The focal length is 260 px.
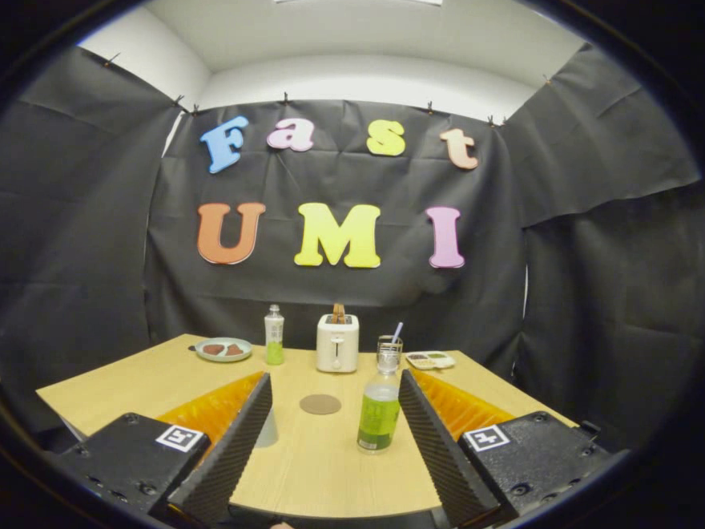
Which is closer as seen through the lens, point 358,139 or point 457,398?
point 457,398

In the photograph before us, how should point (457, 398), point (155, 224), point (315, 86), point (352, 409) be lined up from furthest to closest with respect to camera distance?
point (315, 86) > point (155, 224) > point (352, 409) > point (457, 398)

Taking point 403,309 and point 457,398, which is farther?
point 403,309

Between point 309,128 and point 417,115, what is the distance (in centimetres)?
61.3

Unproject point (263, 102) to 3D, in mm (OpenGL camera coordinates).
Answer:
(-489, 1066, -1123)

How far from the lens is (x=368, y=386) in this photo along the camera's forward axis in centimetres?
34.7

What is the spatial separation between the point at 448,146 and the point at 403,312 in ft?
3.236

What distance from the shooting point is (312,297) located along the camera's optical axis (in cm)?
101.4

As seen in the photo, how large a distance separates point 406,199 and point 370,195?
0.163 meters

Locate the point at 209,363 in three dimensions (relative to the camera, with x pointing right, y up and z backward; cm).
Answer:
(-43.0, -34.2, -63.9)

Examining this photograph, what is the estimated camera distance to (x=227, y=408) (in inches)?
3.66

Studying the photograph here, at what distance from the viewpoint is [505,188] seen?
43.55 inches

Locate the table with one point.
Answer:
(316, 467)

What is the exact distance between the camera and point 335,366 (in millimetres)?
705

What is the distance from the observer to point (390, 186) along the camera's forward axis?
1.122m

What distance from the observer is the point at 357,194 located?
1.106 meters

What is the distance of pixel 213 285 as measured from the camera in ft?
3.201

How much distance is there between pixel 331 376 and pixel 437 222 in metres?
0.833
